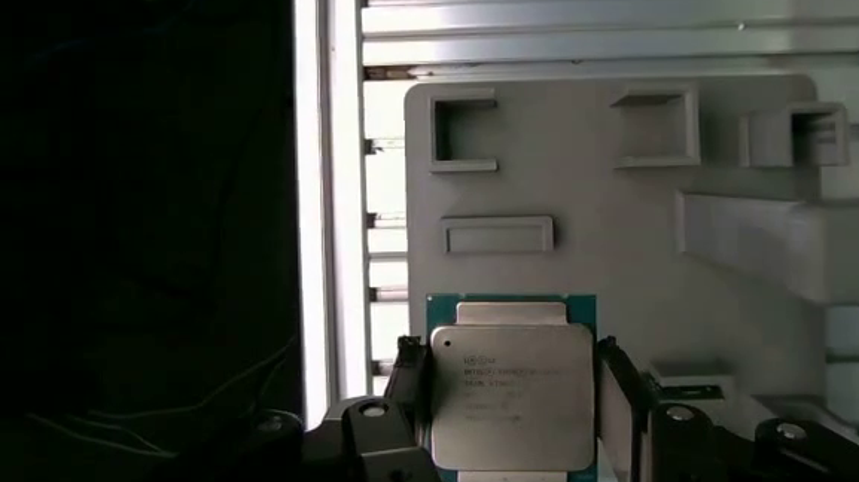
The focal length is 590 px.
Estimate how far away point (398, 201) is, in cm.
31.8
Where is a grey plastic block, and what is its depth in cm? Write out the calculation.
Pixel: (806, 133)
Edges: (740, 135), (847, 135)
Span in the image = 847 - 740 = 107 px
Physical span ≈ 4.9 cm
Depth = focal length · physical span / span in the image = 590 · 4.9 / 107 = 27.0 cm
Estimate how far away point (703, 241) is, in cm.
27.7
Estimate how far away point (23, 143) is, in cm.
115.1
